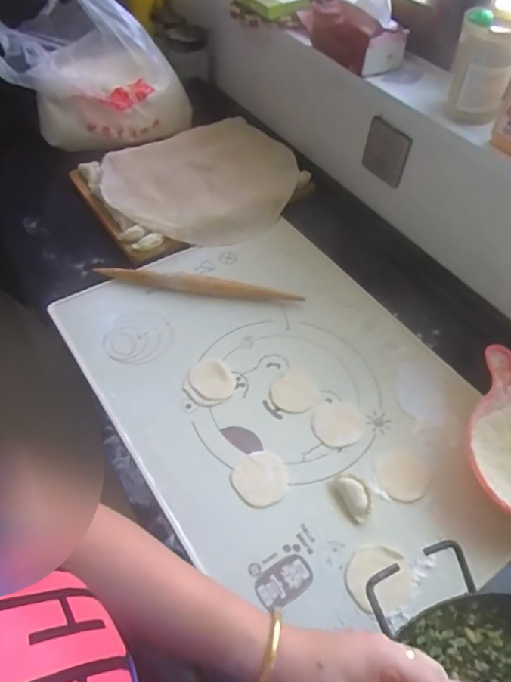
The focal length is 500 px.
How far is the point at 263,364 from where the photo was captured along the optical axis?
0.701m

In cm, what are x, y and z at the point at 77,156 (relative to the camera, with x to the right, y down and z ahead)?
(-33.0, -34.1, 92.3)

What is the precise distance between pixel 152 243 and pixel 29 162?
1.271 feet

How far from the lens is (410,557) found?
543 mm

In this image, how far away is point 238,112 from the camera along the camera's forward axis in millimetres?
1009

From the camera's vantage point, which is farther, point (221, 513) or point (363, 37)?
point (363, 37)

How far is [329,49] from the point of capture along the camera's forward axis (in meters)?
0.811

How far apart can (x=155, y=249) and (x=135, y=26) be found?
40.0cm

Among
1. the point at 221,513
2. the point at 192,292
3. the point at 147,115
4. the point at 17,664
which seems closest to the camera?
the point at 17,664

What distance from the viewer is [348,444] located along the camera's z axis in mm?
629

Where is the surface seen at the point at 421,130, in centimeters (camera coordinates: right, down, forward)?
(24.6, -31.2, 73.8)

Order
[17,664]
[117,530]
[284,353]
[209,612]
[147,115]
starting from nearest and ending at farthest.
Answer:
[17,664]
[209,612]
[117,530]
[284,353]
[147,115]

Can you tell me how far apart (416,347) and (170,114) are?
60.1cm

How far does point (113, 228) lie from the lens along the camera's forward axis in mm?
835

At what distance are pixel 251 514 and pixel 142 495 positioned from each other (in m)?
0.131

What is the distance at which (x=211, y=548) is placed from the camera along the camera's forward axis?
549mm

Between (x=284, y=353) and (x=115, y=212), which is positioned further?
(x=115, y=212)

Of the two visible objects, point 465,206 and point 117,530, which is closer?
point 117,530

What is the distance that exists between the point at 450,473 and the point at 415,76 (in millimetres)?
626

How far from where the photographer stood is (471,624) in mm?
449

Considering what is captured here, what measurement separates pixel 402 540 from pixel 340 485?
0.289ft

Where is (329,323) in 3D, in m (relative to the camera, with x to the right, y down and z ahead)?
(0.113, -0.027, 0.754)

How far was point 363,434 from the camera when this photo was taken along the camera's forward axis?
25.14 inches
